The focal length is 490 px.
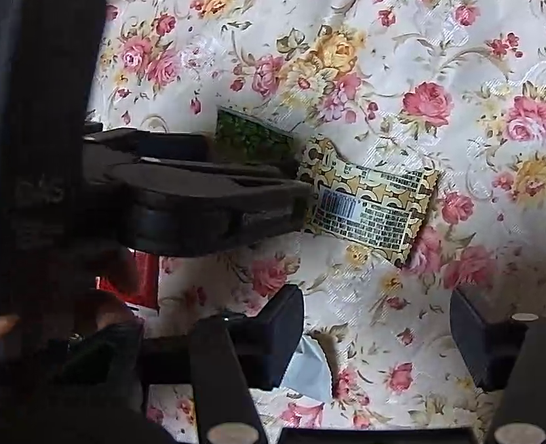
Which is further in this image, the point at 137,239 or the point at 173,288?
the point at 173,288

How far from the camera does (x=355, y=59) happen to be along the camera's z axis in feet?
0.829

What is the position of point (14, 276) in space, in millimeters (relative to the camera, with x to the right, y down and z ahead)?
(-72, 16, 120)

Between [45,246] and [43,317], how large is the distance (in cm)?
2.6

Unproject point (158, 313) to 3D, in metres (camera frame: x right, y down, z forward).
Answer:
(-0.074, 0.058, 0.303)

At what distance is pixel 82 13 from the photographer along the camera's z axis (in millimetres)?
114

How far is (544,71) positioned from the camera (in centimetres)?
21.4

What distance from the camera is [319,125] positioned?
0.851 ft

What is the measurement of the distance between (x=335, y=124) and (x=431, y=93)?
53mm

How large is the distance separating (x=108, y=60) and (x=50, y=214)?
0.236 m

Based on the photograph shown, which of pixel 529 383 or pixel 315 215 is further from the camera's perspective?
pixel 315 215

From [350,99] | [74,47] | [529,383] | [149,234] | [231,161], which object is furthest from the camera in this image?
[231,161]

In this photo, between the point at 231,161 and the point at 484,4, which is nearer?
the point at 484,4

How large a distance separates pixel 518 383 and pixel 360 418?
0.204 meters

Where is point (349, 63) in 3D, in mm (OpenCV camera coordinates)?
(40, -86, 254)

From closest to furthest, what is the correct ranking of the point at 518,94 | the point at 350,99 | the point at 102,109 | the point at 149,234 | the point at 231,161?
1. the point at 149,234
2. the point at 518,94
3. the point at 350,99
4. the point at 231,161
5. the point at 102,109

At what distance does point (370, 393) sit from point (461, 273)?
82 mm

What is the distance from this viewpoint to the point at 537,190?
0.213m

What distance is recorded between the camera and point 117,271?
0.570 feet

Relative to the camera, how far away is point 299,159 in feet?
0.866

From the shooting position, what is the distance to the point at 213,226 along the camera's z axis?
0.153 metres

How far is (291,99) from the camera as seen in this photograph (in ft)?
0.879

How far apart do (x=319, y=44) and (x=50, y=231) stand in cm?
18.7
